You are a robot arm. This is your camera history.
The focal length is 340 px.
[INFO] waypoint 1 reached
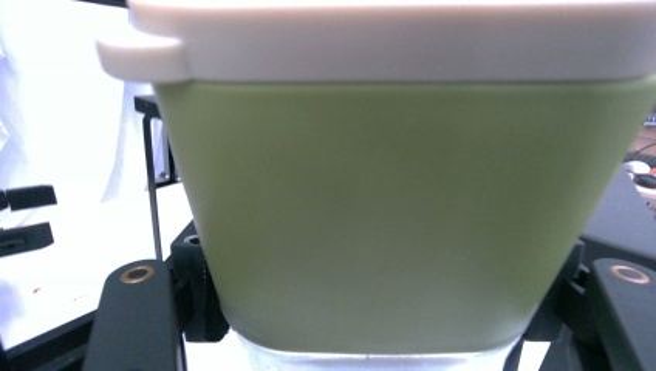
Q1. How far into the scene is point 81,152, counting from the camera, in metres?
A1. 1.480 m

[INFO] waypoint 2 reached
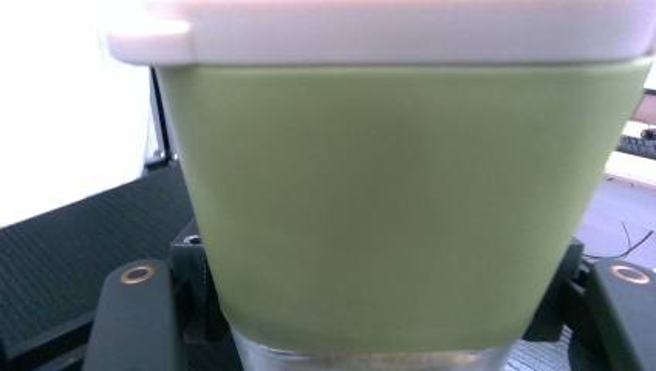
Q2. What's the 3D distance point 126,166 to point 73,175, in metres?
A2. 0.207 m

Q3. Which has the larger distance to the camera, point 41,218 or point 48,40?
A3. point 48,40

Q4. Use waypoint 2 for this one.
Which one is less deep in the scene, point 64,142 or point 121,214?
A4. point 121,214

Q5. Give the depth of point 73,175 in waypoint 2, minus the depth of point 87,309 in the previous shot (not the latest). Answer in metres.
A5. 1.077 m

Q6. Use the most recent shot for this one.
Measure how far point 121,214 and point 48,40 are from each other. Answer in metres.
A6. 1.473 m

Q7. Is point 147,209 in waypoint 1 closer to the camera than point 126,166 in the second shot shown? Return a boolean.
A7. true

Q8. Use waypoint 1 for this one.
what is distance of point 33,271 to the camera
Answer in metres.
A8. 0.400 m

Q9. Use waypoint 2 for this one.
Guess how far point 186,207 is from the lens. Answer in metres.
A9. 0.234 m

